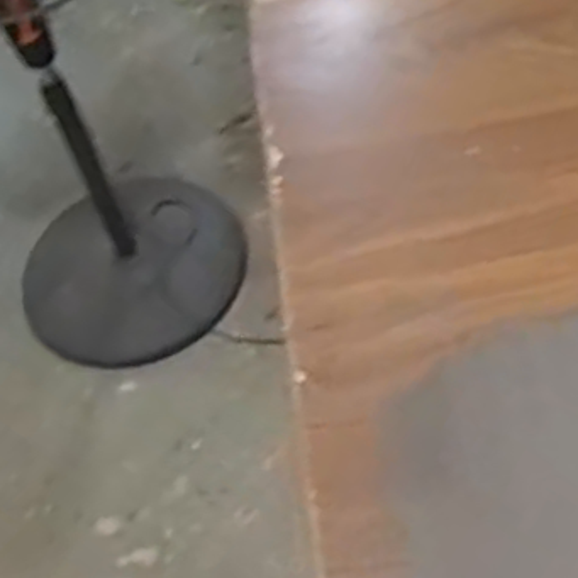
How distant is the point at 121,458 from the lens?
1478mm

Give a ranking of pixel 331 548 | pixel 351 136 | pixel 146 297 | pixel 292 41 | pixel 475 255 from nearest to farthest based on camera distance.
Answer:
pixel 331 548 < pixel 475 255 < pixel 351 136 < pixel 292 41 < pixel 146 297

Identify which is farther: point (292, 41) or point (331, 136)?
point (292, 41)

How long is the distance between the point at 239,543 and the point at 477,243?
970 mm

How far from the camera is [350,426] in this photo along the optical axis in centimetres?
48.7

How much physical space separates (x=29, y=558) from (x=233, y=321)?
449 millimetres

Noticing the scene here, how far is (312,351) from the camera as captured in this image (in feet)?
1.674

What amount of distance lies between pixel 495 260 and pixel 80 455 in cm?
108.5

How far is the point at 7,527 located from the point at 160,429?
0.819 ft

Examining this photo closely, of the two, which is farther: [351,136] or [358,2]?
[358,2]

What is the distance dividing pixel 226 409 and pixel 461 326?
3.278 ft

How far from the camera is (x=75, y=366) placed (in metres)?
1.579

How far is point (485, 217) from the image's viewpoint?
0.543 meters

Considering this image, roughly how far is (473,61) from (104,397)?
1.064 m

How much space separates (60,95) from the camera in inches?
52.69

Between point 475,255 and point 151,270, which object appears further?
point 151,270

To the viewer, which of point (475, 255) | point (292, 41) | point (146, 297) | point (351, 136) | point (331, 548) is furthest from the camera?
point (146, 297)

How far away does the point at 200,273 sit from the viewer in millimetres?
1556

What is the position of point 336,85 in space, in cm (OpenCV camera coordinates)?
(3.0, -12.8, 61.8)

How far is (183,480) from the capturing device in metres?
1.441

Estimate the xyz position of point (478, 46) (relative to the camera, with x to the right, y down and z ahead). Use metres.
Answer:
(0.120, -0.153, 0.619)

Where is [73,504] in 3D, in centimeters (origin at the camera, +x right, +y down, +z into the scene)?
(-30.4, 30.2, 143.3)

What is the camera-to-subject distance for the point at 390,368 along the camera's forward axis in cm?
50.1
